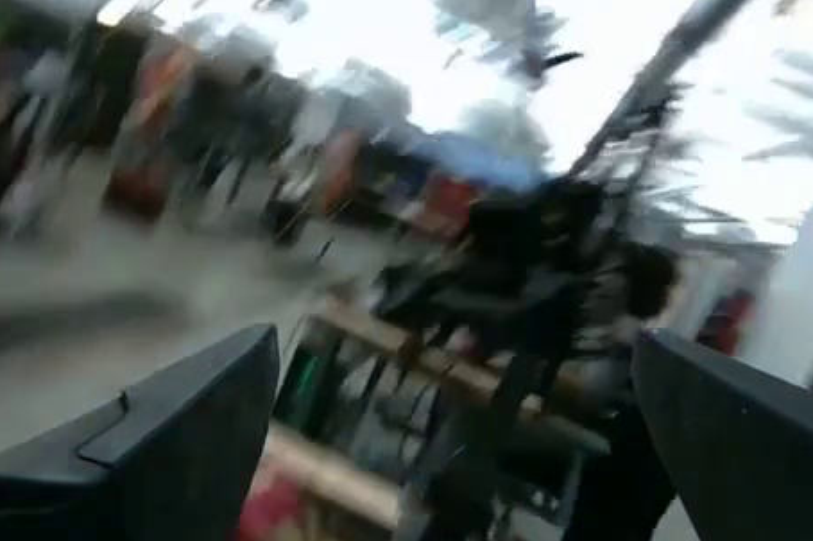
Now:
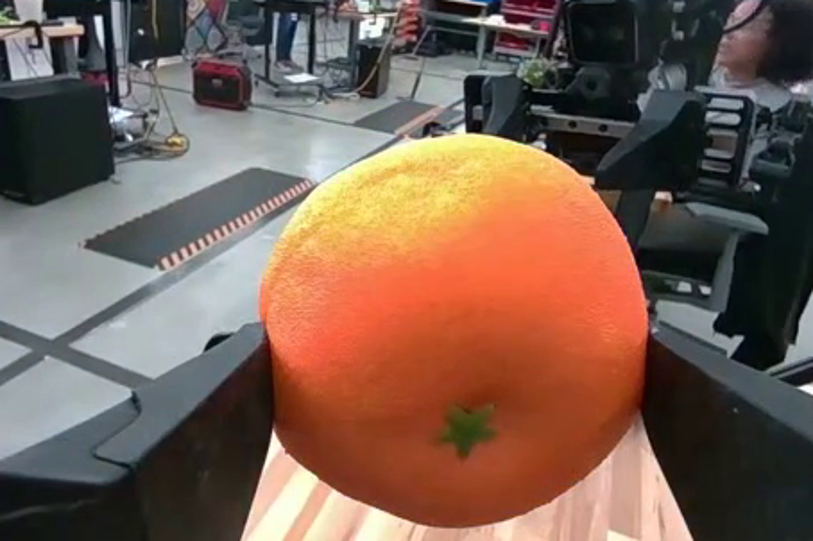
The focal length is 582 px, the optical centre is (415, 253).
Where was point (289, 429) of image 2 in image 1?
moved
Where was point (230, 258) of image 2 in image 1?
[81, 374]
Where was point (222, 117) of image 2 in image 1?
[124, 227]
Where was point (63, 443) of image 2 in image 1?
on the gripper
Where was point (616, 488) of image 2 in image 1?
out of view
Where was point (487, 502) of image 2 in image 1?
moved
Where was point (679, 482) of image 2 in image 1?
on the gripper
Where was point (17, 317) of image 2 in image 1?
out of view
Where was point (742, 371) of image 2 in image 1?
on the gripper
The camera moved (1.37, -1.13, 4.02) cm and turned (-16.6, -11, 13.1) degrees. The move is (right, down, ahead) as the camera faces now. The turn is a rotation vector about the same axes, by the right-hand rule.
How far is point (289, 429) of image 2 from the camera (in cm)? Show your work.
Match in image 1: it moved, so can't triangulate
Estimated depth ≈ 9.8 cm
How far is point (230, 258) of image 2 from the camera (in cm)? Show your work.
Match in image 1: (81, 374)
Lens distortion: small
With the camera's turn undone = (81, 374) rotated by (16.6, 11, -13.1) degrees = (237, 254)
Parallax in x = 237 - 230 = 7 px, too small to triangulate
Estimated depth ≈ 274.4 cm
